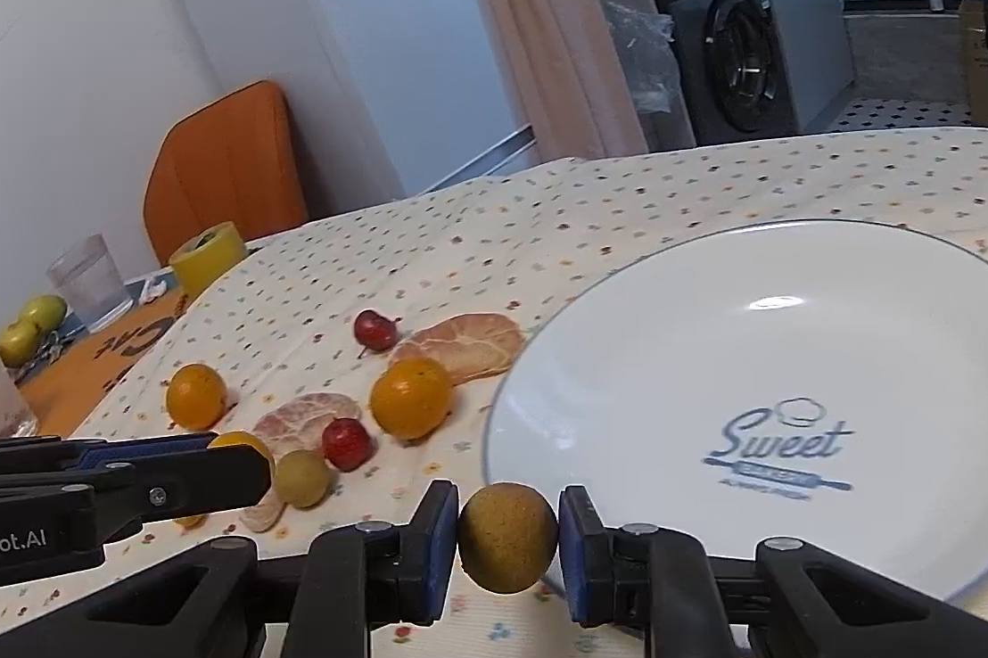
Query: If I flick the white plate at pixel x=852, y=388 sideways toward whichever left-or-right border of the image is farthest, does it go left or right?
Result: left
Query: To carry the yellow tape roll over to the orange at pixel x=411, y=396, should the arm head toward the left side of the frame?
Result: no
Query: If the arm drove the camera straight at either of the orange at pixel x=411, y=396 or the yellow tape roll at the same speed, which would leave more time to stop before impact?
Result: the yellow tape roll
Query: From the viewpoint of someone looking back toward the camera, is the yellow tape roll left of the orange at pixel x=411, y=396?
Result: no
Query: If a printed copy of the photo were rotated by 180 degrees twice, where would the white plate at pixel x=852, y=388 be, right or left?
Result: right
